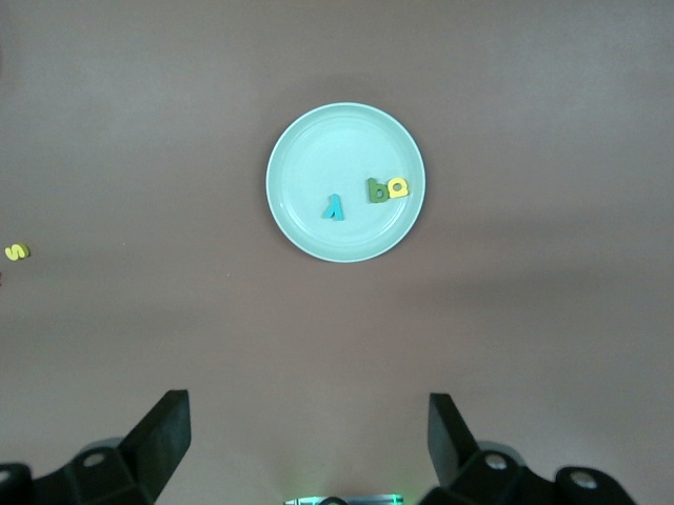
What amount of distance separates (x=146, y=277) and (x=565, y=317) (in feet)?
1.945

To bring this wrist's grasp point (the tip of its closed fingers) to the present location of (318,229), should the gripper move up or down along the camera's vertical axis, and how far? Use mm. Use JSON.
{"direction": "up", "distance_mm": 92}

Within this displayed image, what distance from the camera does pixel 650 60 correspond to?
0.492 m

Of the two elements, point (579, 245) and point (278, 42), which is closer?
point (278, 42)

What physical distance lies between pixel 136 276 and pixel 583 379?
66.7 cm

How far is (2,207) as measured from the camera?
1.772ft

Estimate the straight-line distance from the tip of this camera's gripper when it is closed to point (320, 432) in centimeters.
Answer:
51.5

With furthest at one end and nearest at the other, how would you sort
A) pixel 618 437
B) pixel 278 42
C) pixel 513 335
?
pixel 618 437 → pixel 513 335 → pixel 278 42

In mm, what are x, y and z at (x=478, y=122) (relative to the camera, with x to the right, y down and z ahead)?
(175, -166, 511)

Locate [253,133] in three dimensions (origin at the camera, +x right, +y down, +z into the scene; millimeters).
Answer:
(-109, -153, 515)

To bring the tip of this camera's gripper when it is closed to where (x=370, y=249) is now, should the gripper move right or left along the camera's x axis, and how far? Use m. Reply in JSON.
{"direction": "right", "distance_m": 0.051}

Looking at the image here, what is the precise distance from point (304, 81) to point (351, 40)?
0.240 ft

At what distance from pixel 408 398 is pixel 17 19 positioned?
70.7 cm

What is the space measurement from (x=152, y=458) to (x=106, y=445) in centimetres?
1.3

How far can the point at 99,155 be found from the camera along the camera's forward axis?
0.522 meters

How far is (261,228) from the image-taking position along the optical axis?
54.7cm

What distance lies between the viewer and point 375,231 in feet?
1.771

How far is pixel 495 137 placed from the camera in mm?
515

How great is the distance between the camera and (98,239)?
0.551 metres

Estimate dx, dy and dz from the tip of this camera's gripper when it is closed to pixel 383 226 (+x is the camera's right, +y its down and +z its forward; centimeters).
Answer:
(6.9, -9.6, 37.4)

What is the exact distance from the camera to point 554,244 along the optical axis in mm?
551

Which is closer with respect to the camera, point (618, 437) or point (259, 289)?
point (259, 289)

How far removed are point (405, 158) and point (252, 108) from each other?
202 millimetres

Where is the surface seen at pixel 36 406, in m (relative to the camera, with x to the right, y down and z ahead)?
(-0.466, 0.234, 0.620)

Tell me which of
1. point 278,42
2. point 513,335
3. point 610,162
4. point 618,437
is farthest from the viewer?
point 618,437

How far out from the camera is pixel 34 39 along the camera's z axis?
48.7 cm

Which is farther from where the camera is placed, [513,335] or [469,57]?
[513,335]
